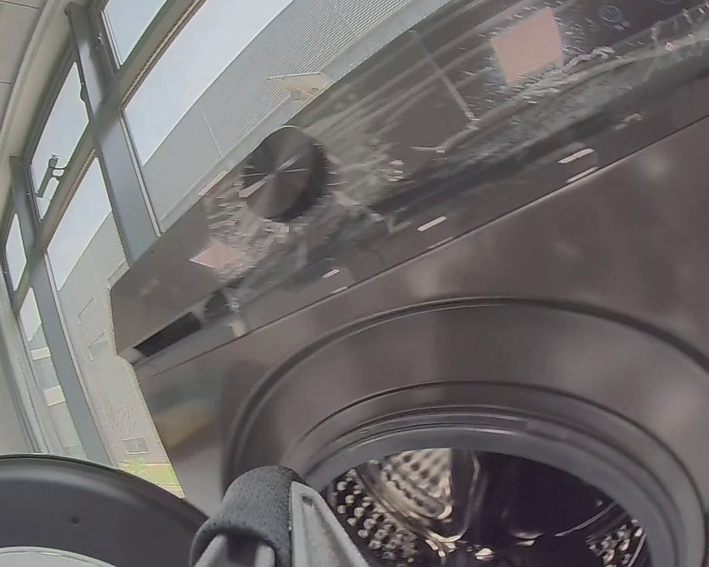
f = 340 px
What's the range from the camera to the spot at <302, 369>? -> 23.4 centimetres
i need the depth for the spot at <423, 518> -> 52.0 centimetres
Quick one: the spot at <165, 289> or the spot at <498, 388>, which is farther out from the camera? -> The spot at <165, 289>
Of the spot at <63, 363> and the spot at <197, 289>, is the latter farther from the camera? Write 1 for yes and 0 for no. -> 0
Estimate depth: the spot at <85, 218>. -> 160.6 centimetres
